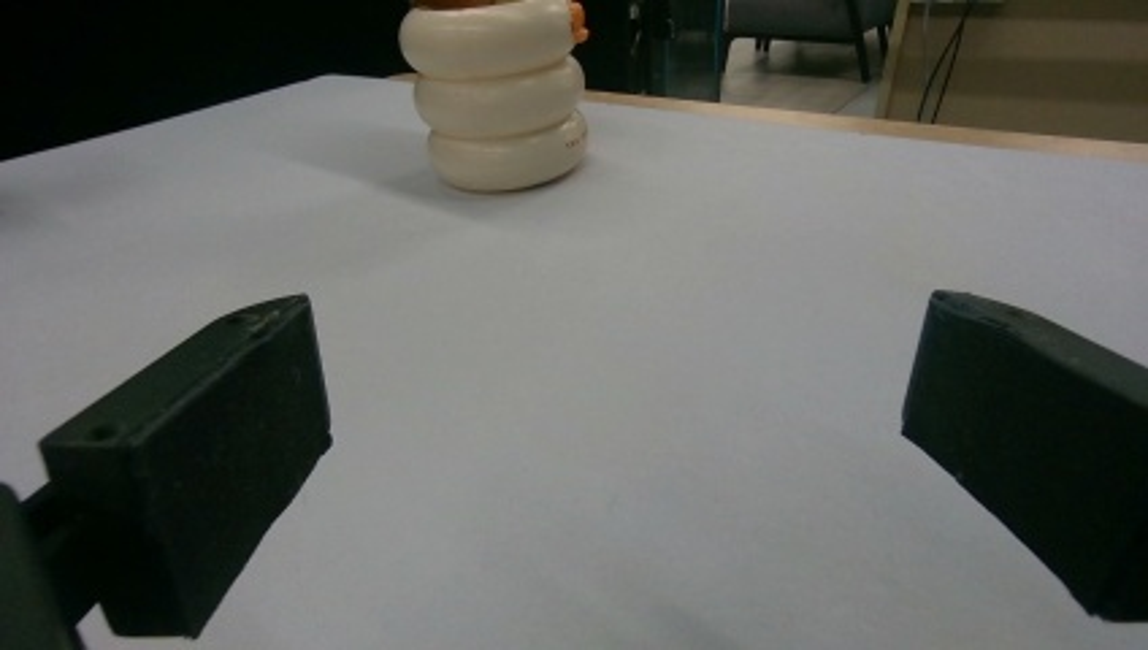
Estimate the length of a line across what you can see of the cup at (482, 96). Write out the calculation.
Physical size ~ 9.5 cm
Edge pixels: (415, 96), (580, 96)
Size in pixels = 580 - 415 = 165 px
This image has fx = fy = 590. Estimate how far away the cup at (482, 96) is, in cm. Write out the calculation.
Distance = focal length * physical size / size in pixels = 590 * 9.5 / 165 = 34.0 cm
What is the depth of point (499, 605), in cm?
14.3
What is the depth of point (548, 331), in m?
0.23
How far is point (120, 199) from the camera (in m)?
0.40
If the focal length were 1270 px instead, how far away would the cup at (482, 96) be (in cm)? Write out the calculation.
Distance = focal length * physical size / size in pixels = 1270 * 9.5 / 165 = 73.1 cm
